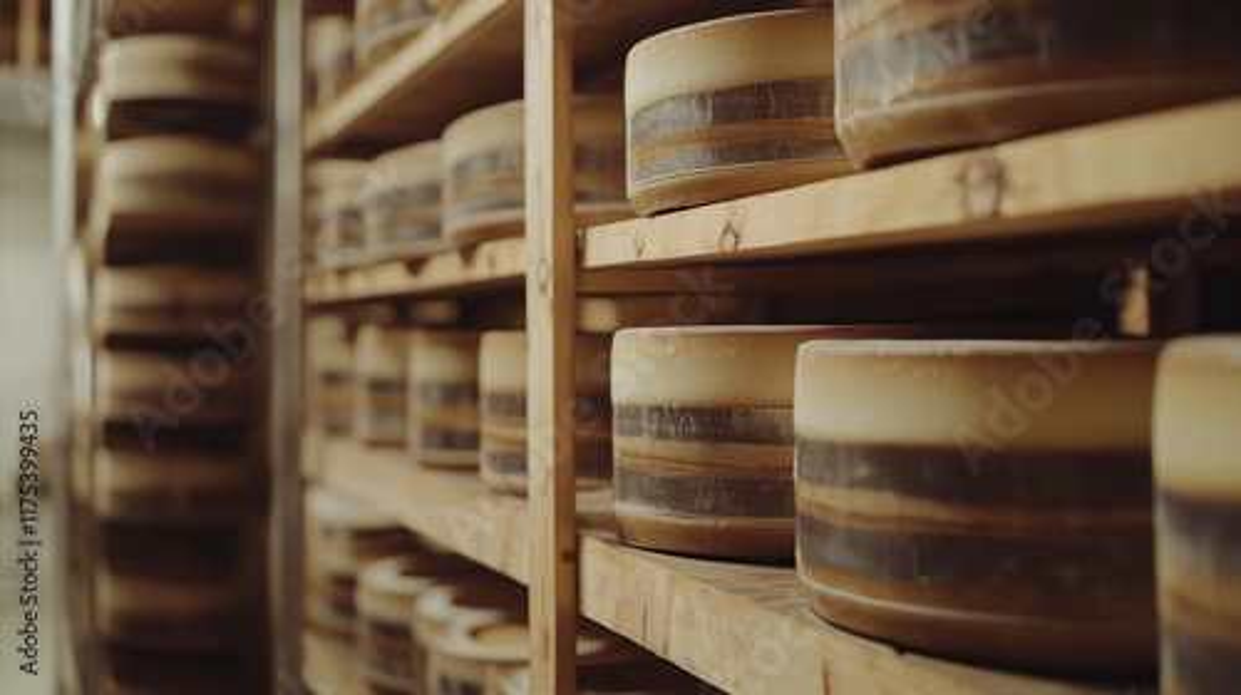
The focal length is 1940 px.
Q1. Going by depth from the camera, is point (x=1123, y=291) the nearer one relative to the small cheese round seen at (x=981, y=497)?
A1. no

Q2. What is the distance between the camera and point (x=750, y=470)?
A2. Around 212.2 centimeters.

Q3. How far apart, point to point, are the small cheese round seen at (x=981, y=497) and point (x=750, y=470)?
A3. My estimate is 49.6 centimeters.

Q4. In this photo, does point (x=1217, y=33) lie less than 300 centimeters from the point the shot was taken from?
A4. yes

